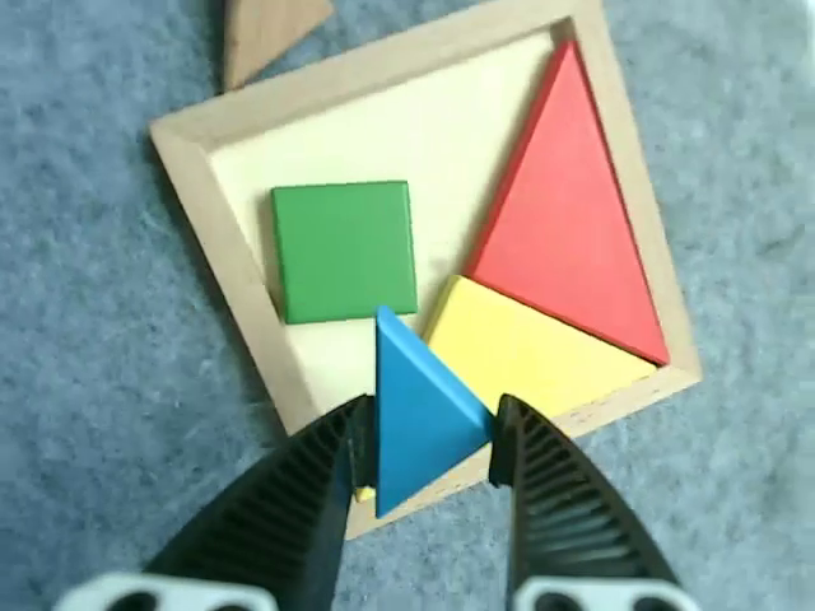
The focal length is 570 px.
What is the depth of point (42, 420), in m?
0.14
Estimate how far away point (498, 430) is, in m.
0.11
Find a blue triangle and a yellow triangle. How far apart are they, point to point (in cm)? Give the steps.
Blue triangle: pixel (419, 425), depth ≈ 11.1 cm
Yellow triangle: pixel (535, 358), depth ≈ 16.0 cm
Offset in the image plane ≈ 3.3 cm
Depth offset = 16.0 − 11.1 = 4.9 cm
Distance = √(offset in the image plane² + depth offset²) = √(3.3² + 4.9²) = 5.9 cm
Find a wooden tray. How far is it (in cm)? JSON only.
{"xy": [382, 69], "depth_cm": 14.3}
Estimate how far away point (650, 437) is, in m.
0.18
